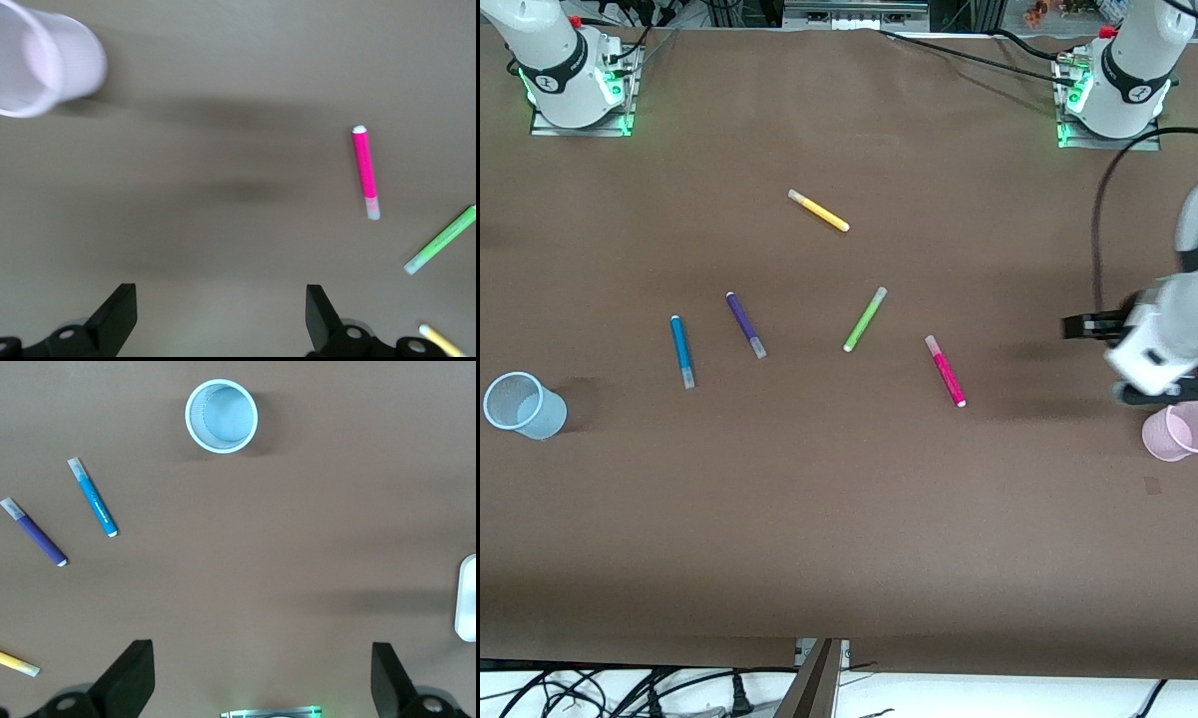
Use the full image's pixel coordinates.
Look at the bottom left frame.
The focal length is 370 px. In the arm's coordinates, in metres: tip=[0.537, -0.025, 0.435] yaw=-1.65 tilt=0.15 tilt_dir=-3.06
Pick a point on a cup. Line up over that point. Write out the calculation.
Cup: pixel (222, 416)
Where the gripper would land: (274, 482)
Error right in the image ≈ -0.075 m
Error up in the image ≈ 0.101 m
Image right, in the arm's axes = (cos(yaw), sin(yaw)) = (cos(-1.65), sin(-1.65)) = (-0.079, -0.997)
Image up, in the arm's axes = (-sin(yaw), cos(yaw)) = (0.997, -0.079)
Move = error right * image right + error up * image up = -0.075 * (-0.079, -0.997) + 0.101 * (0.997, -0.079) = (0.107, 0.067) m
Target = tip + move = (0.537, -0.025) + (0.107, 0.067) = (0.644, 0.042) m
Length of the move = sqrt(0.107^2 + 0.067^2) = 0.126 m
Already lined up (within 0.02 m)? 0.126 >= 0.02, so no
